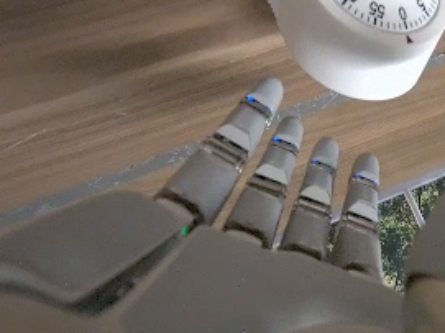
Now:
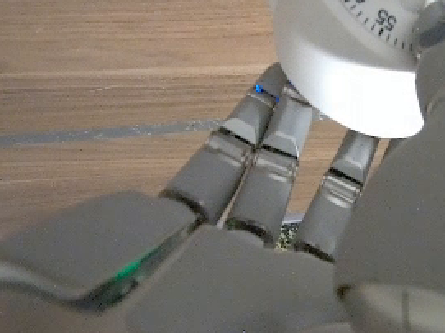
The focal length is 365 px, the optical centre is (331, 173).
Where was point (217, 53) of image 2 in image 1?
[203, 25]
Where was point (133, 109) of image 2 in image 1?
[87, 149]
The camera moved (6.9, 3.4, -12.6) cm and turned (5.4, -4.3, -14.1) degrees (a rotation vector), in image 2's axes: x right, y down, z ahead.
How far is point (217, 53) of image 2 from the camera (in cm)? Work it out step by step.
Match in image 1: (203, 25)
Lens distortion: small, but non-square pixels can throw off triangulation
Depth ≈ 34.1 cm
